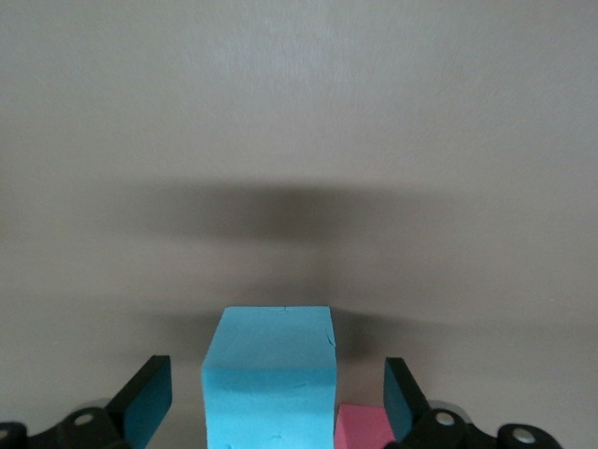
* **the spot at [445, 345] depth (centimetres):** 22.5
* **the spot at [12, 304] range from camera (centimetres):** 21.4
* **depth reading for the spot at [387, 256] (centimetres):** 20.7
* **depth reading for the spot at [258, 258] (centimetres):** 20.7
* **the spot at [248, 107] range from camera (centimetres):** 18.4
